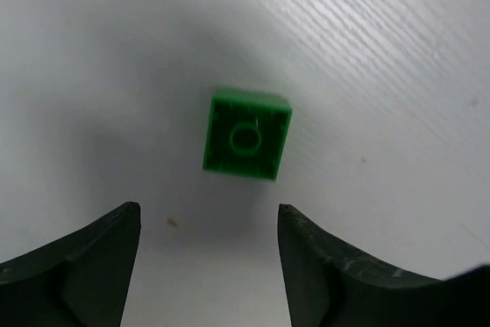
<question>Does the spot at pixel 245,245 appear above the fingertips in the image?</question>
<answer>no</answer>
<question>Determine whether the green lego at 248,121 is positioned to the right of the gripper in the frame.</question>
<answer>yes</answer>
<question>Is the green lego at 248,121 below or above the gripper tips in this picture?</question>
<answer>above</answer>
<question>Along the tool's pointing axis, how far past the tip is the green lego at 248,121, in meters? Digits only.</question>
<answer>0.022</answer>
